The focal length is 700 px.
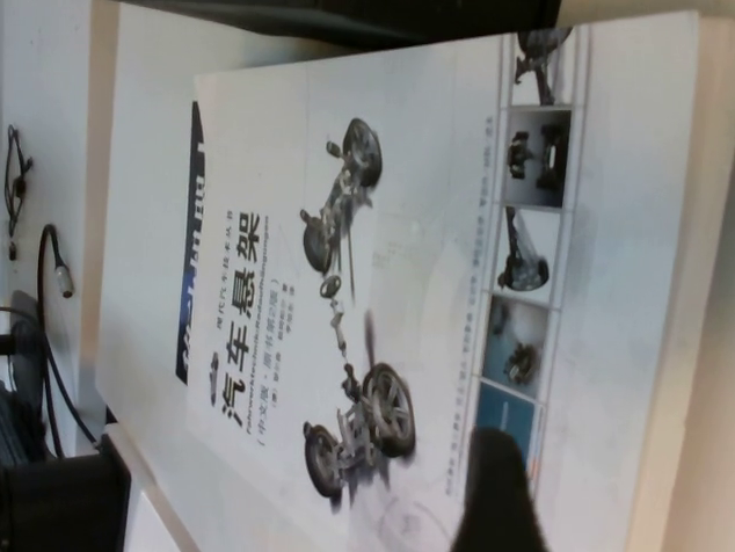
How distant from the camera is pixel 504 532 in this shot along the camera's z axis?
0.267 feet

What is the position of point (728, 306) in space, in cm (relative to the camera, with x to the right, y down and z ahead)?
(9.7, 0.8, 19.2)

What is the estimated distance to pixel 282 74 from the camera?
0.329m

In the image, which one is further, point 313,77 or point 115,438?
point 115,438

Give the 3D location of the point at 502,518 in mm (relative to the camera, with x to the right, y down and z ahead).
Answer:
(16, 29, 84)

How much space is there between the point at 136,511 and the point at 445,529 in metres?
0.385

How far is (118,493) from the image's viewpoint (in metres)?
0.582

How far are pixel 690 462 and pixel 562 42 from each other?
12.4 cm

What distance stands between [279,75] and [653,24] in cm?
19.1

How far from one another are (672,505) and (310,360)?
0.161 meters

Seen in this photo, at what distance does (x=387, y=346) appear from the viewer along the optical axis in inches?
10.54

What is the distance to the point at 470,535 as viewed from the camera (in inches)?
3.20

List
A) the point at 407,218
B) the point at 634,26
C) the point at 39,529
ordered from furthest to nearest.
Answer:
the point at 39,529 → the point at 407,218 → the point at 634,26

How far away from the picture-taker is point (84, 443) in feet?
2.410

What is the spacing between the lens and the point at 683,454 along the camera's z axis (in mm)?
203

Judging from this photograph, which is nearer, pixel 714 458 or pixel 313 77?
pixel 714 458

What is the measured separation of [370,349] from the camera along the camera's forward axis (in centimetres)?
27.6

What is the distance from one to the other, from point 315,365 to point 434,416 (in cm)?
7.9

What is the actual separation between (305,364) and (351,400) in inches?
1.51

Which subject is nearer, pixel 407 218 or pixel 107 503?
pixel 407 218

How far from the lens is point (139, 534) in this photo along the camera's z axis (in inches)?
21.51

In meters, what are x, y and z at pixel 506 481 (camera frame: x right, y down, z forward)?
(0.019, 0.028, 0.095)

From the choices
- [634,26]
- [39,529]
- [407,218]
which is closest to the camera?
[634,26]
